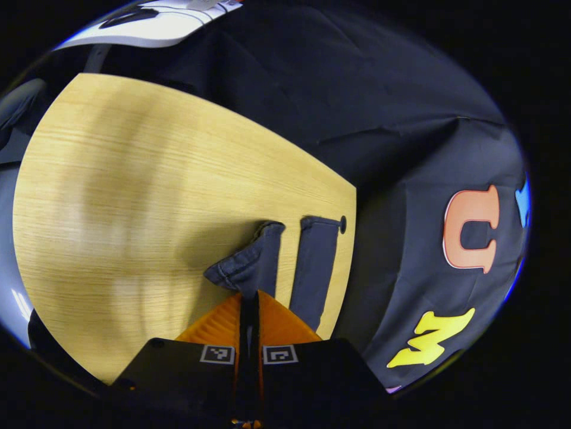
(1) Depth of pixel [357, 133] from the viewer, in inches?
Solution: Roughly 24.2 in from the viewpoint.
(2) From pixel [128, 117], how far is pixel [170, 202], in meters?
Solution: About 0.102 m, straight-line.
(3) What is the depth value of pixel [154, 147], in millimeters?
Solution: The depth is 127 mm.
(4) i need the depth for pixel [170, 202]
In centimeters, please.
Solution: Looks like 14.4 cm.
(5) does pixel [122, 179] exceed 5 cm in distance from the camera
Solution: yep
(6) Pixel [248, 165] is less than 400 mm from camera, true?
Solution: yep
